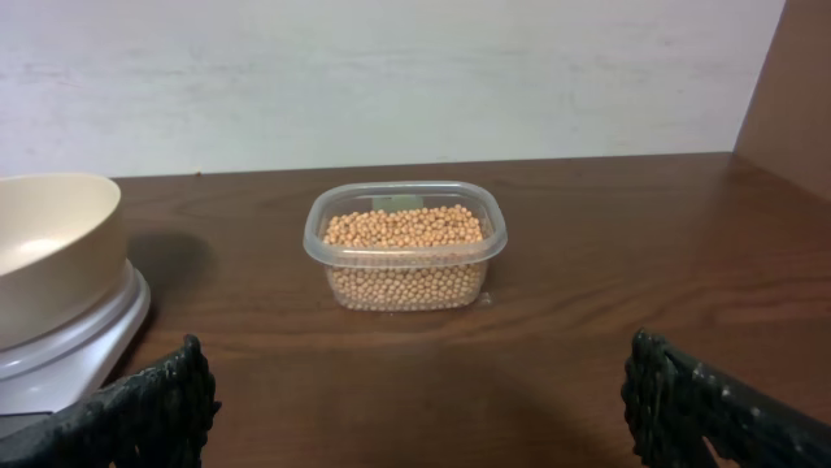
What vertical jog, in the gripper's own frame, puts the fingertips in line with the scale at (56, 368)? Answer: down: 12.6 cm
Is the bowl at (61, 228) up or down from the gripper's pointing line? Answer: down
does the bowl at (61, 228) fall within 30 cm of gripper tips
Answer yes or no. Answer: no
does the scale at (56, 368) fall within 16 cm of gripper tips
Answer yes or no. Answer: no
